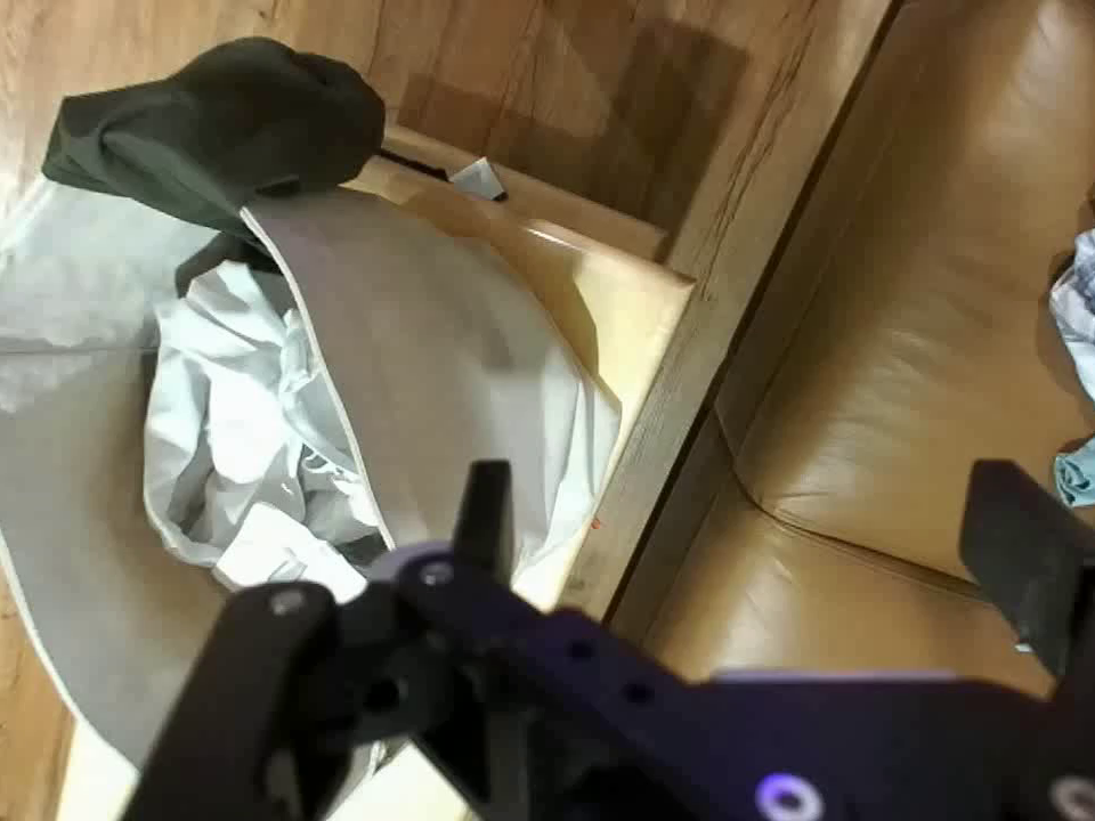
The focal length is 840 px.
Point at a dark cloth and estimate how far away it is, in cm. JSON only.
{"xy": [218, 130], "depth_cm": 50.6}
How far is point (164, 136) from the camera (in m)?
0.495
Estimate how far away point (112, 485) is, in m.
0.675
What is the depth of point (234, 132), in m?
0.513
